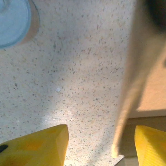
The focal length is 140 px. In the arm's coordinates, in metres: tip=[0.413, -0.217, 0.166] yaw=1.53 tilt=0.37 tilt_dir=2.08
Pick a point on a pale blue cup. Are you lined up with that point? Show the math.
Pale blue cup: pixel (5, 20)
Where the gripper would land: (74, 79)
Offset right in the picture ≈ -0.071 m
Offset up in the picture ≈ 0.082 m
Picture right, in the arm's axes = (cos(yaw), sin(yaw)) = (cos(1.53), sin(1.53)) = (0.041, 0.999)
Picture up, in the arm's axes = (-sin(yaw), cos(yaw)) = (-0.999, 0.041)
Move = offset right × picture right + offset up × picture up = -0.071 × (0.041, 0.999) + 0.082 × (-0.999, 0.041) = (-0.085, -0.068) m
Goal = tip + move = (0.413, -0.217) + (-0.085, -0.068) = (0.328, -0.285) m
Length of the move = √((-0.085)² + (-0.068)²) = 0.109 m
Lined up (within 0.02 m)? 0.109 ≥ 0.02, so no
